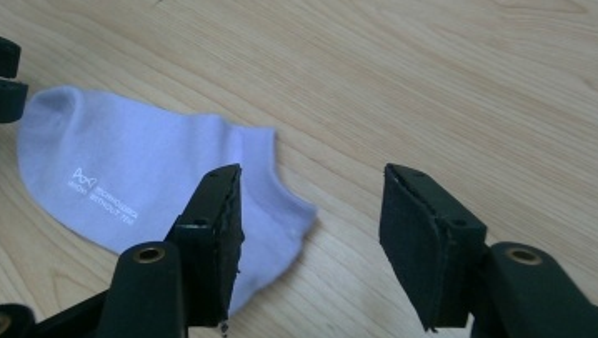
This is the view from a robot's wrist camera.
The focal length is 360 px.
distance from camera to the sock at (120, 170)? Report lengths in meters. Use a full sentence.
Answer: From the viewpoint of this photo, the sock at (120, 170) is 0.187 m away.
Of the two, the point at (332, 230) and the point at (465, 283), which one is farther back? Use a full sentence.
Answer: Looking at the point at (332, 230) and the point at (465, 283), the one further back is the point at (332, 230).
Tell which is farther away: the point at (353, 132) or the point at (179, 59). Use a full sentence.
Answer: Looking at the point at (353, 132) and the point at (179, 59), the one further back is the point at (179, 59).
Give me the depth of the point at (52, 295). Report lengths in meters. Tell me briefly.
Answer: The point at (52, 295) is at a depth of 0.163 m.
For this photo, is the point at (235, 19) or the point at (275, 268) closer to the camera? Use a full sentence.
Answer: Of the point at (235, 19) and the point at (275, 268), the lower depth value goes to the point at (275, 268).
